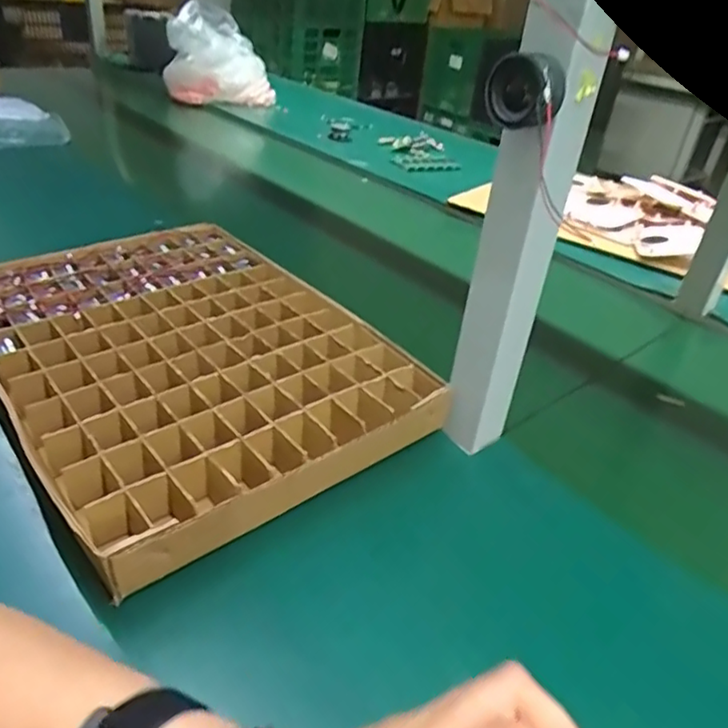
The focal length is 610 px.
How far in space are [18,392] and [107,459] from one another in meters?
0.11

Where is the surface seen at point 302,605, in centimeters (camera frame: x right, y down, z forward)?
(-4.2, 16.7, 42.3)

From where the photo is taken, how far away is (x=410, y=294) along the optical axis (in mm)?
2271

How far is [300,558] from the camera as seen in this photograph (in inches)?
16.83

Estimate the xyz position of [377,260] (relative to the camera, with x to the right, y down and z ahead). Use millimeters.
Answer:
(44, -349, 2062)

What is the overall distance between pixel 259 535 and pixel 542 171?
30.1 cm

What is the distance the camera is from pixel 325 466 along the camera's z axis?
1.403 ft

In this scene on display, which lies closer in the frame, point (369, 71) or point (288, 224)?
point (288, 224)

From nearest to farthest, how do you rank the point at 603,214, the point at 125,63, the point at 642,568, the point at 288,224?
the point at 642,568 < the point at 603,214 < the point at 125,63 < the point at 288,224

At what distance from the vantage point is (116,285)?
0.59m

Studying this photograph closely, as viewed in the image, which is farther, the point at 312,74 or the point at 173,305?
the point at 312,74

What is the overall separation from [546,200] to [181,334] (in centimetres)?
32.7

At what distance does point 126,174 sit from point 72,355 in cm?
95.6

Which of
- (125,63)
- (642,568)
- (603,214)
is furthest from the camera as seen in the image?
(125,63)

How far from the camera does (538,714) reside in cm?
20.9

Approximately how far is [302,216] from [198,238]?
1.07 meters

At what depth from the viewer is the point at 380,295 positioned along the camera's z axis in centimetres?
223.3

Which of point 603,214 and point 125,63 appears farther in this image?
point 125,63

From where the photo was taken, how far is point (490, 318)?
43.9cm

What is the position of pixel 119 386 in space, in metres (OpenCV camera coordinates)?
(-0.194, 0.018, 0.486)

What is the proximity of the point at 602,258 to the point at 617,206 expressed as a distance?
0.20 m

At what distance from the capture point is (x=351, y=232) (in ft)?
6.19

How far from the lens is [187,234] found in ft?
2.25
